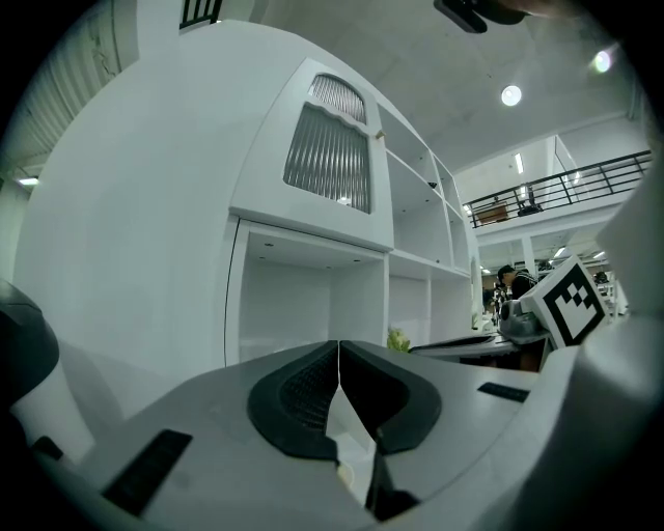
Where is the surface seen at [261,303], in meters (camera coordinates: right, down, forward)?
(-0.194, 0.104, 0.391)

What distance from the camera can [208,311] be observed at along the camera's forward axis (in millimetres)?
160

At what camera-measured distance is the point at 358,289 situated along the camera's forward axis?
373 mm

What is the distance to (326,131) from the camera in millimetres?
271

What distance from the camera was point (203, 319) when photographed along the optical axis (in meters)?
0.16

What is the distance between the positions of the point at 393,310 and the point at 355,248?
20.09 inches

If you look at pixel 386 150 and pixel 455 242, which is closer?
pixel 386 150

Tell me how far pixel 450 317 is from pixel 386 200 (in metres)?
0.82

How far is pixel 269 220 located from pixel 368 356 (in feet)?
0.64

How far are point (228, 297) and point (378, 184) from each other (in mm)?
343

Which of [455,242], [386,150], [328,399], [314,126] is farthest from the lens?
[455,242]

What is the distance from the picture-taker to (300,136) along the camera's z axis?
0.23m

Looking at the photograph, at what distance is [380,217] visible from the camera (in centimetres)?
29.8

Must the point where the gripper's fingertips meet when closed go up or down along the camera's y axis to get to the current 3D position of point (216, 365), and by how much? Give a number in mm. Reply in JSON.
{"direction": "down", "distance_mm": 72}

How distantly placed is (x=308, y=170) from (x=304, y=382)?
0.28 m

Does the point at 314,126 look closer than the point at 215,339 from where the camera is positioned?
No

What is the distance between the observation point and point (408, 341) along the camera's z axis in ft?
1.39

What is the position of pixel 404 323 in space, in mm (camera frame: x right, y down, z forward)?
(338, 285, 697)

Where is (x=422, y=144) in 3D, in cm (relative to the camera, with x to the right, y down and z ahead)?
(43.3, -59.1, 59.6)

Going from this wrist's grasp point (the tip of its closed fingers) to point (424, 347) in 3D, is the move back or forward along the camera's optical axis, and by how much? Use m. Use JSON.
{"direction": "forward", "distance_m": 0.029}

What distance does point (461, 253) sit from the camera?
71.7 cm

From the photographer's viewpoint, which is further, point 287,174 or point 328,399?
point 287,174

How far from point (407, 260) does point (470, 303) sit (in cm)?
63.8

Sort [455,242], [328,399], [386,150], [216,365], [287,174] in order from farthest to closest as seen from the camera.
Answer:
1. [455,242]
2. [386,150]
3. [287,174]
4. [216,365]
5. [328,399]

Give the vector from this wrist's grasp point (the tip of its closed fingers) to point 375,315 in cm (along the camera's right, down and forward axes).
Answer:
(7.7, 5.4, 20.4)

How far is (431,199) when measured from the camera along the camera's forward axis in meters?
0.59

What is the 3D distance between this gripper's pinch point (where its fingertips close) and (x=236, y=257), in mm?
161
